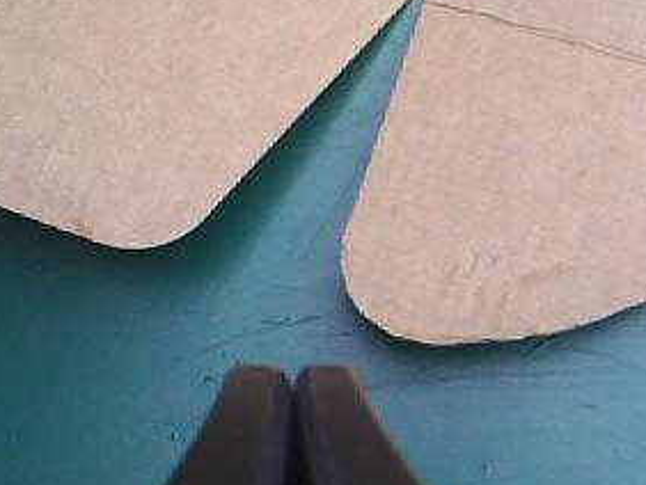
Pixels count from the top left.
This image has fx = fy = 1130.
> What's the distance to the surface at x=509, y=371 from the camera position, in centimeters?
24.9
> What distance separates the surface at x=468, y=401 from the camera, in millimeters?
248
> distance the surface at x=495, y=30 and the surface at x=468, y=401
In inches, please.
3.4
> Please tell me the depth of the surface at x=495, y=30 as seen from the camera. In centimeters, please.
26.3
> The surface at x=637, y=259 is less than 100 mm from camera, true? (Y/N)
N
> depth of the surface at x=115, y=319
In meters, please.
0.251
